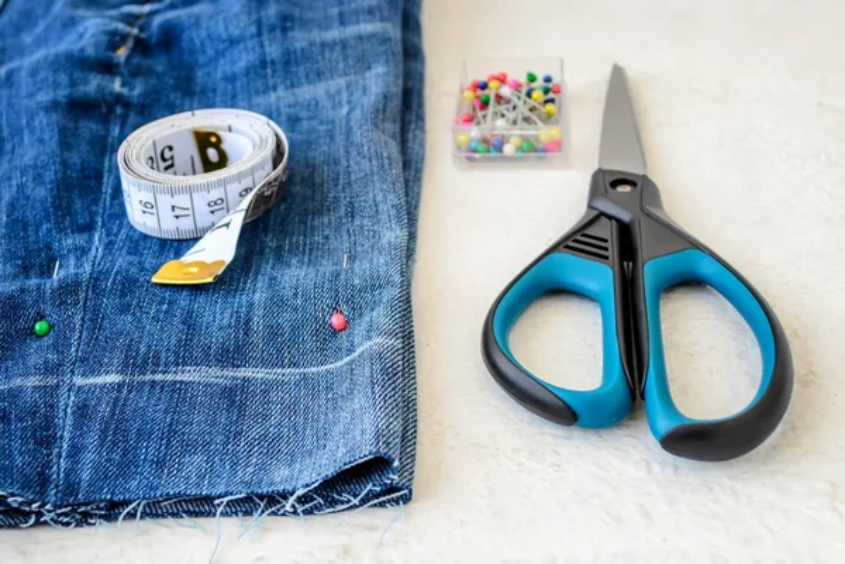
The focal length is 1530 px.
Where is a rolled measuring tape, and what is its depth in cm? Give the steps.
Pixel: (202, 184)
Opposite edges: (152, 281), (255, 113)
Size in pixels = √((255 - 152)² + (281 - 113)²) = 197 px
True size ≈ 7.7 cm
Depth = focal length · true size / size in pixels = 1530 · 7.7 / 197 = 59.8 cm
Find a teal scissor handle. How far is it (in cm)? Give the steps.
Pixel: (771, 353)
Opposite edges: (697, 248), (728, 457)
Size in pixels = √((728 - 697)² + (457 - 248)²) = 211 px
True size ≈ 7.0 cm
Depth = focal length · true size / size in pixels = 1530 · 7.0 / 211 = 50.8 cm
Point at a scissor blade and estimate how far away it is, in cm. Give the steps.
Pixel: (620, 129)
Opposite edges: (616, 65), (623, 171)
Size in pixels = √((623 - 616)² + (171 - 65)²) = 106 px
True size ≈ 4.4 cm
Depth = focal length · true size / size in pixels = 1530 · 4.4 / 106 = 63.5 cm
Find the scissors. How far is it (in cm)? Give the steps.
Pixel: (631, 308)
Opposite edges: (614, 65), (702, 460)
Size in pixels = √((702 - 614)² + (460 - 65)²) = 405 px
True size ≈ 14.5 cm
Depth = focal length · true size / size in pixels = 1530 · 14.5 / 405 = 54.8 cm
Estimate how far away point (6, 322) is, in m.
0.554
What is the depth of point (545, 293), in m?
0.576
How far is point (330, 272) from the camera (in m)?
0.581
